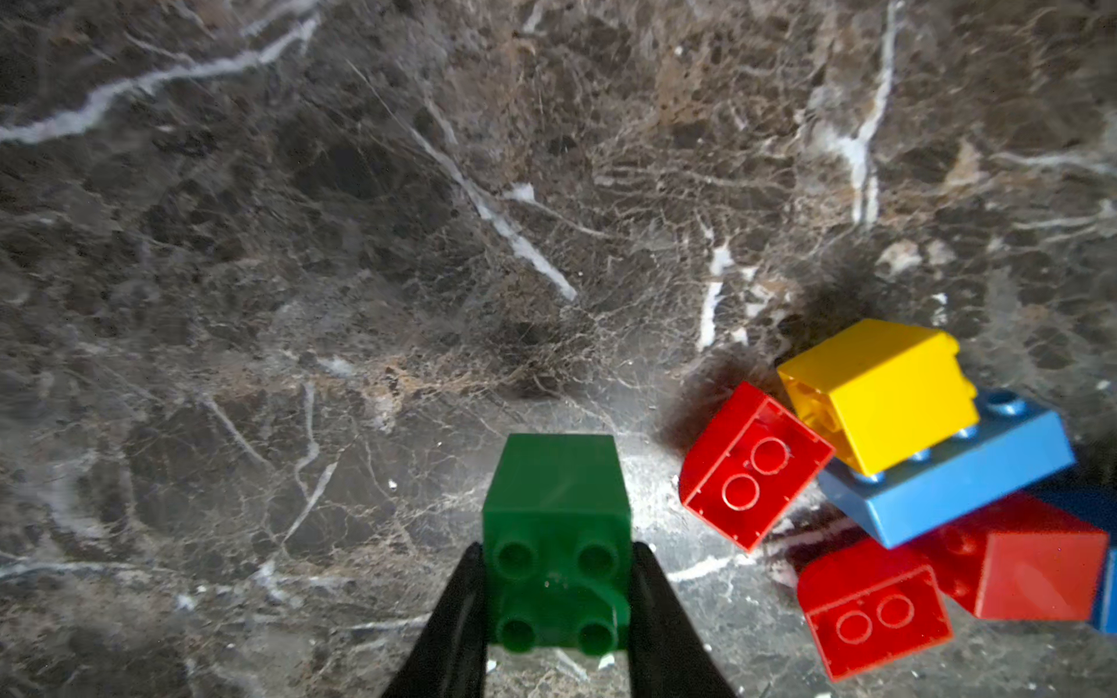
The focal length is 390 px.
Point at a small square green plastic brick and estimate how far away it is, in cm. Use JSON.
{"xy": [556, 515], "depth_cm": 7.9}
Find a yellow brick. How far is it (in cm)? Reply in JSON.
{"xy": [882, 391], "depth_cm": 12.4}
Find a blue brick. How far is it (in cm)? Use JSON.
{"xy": [983, 463], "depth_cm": 12.8}
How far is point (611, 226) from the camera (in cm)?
14.9
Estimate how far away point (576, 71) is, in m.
0.141
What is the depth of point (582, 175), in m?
0.147
